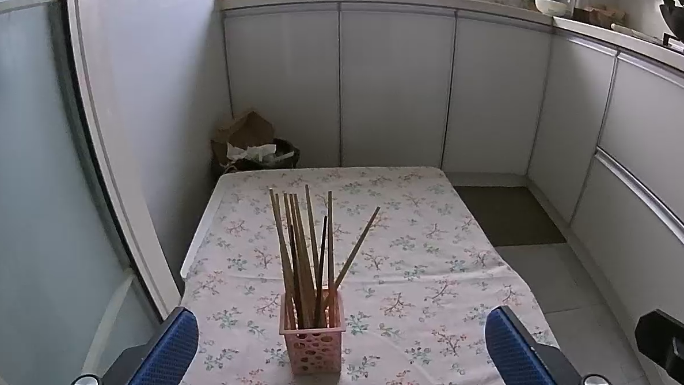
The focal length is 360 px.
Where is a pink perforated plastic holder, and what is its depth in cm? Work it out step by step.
Location: (313, 349)
Edge pixels: (281, 334), (342, 332)
Size in pixels = √((342 - 281)² + (334 - 332)²) = 61 px
Physical size ≈ 7.2 cm
Distance = focal length × physical size / size in pixels = 360 × 7.2 / 61 = 42.5 cm
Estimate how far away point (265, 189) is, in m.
0.84
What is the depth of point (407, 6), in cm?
102.6
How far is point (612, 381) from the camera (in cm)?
66.0
